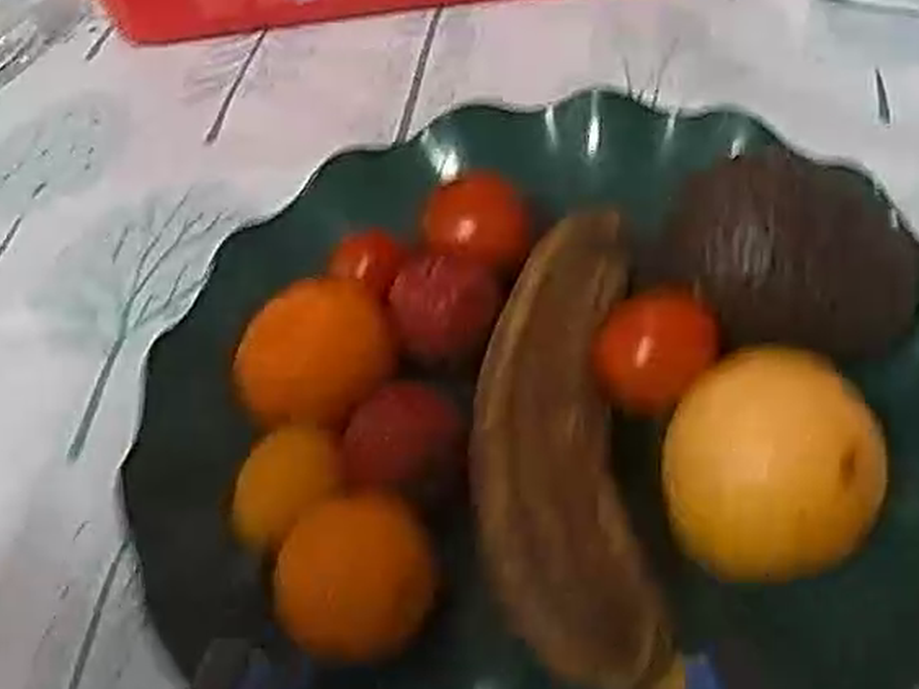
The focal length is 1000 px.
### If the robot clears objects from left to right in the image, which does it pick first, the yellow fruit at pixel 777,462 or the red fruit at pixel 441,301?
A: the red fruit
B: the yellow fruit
A

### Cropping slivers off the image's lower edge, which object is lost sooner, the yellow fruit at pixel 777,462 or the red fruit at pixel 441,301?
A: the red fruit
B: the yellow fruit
B

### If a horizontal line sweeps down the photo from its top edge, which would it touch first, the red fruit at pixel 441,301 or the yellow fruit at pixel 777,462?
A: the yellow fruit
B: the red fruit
B

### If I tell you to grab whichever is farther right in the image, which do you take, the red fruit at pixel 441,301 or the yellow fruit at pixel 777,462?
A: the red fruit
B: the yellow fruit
B

